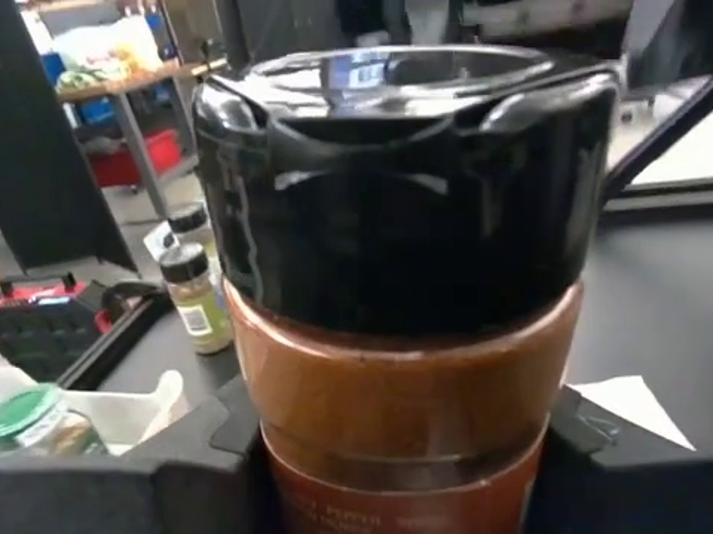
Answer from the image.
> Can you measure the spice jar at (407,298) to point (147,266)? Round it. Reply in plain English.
The actual distance between the spice jar at (407,298) and point (147,266) is close to 3.0 meters.
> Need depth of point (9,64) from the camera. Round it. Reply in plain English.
From the lens, point (9,64) is about 2.2 meters away.
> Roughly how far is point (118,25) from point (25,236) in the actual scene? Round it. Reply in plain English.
The direct distance between point (118,25) and point (25,236) works out to 1.4 meters.
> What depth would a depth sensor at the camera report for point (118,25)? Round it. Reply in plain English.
The distance from the camera to point (118,25) is 2.7 meters.
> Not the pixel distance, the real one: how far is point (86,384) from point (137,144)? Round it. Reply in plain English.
Straight-line distance, point (86,384) to point (137,144): 2.6 meters.
